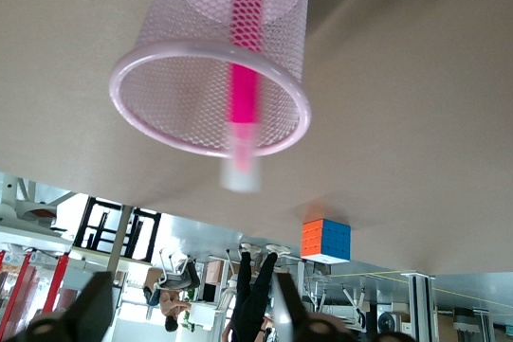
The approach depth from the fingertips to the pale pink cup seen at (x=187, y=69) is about 0.050 metres.
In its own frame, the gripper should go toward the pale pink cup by 0.006 metres to the left and 0.103 metres up.
